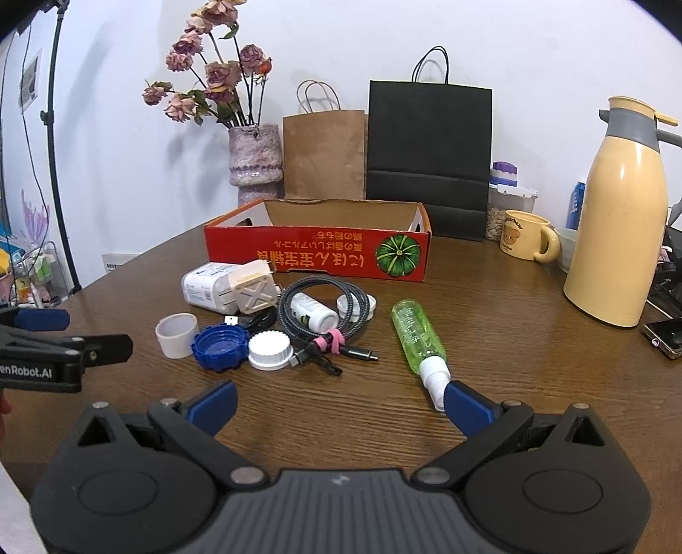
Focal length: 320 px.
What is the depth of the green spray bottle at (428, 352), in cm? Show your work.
Real span ≈ 3.2 cm
Endpoints: (408, 361), (443, 346)
Apparent span = √((443 - 408)² + (361 - 346)²) = 38 px
Depth = focal length × real span / apparent span = 320 × 3.2 / 38 = 26.9 cm
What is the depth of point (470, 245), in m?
0.583
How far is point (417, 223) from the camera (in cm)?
52.1
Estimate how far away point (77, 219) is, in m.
1.084
